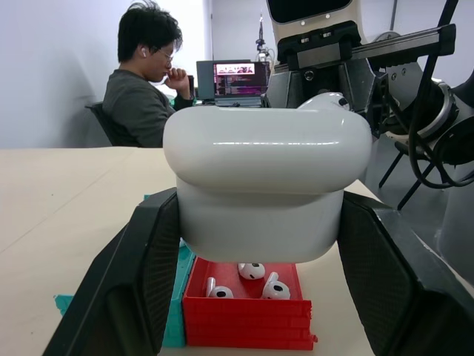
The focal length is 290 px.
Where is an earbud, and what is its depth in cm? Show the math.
Location: (249, 271)
Endpoints: (238, 271), (264, 271)
Size in pixels = 264 - 238 = 26 px
True size ≈ 2.1 cm
Distance = focal length * true size / size in pixels = 290 * 2.1 / 26 = 23.4 cm
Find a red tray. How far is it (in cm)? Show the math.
Location: (246, 320)
Endpoints: (183, 301), (310, 306)
Size in pixels = sqrt((310 - 183)^2 + (306 - 301)^2) = 127 px
True size ≈ 7.4 cm
Distance = focal length * true size / size in pixels = 290 * 7.4 / 127 = 16.9 cm
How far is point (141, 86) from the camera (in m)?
0.97
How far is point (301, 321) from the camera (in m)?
0.17
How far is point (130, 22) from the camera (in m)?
0.96
